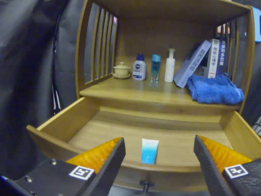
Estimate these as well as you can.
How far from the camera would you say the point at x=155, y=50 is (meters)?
Somewhere near 0.680 m.

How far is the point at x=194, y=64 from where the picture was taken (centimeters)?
About 50.5 cm from the camera.

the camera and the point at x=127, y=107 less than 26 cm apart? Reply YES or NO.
NO

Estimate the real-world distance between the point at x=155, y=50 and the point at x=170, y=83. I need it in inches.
Straight line: 9.0 in.

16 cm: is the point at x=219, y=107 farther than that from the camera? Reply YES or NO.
YES

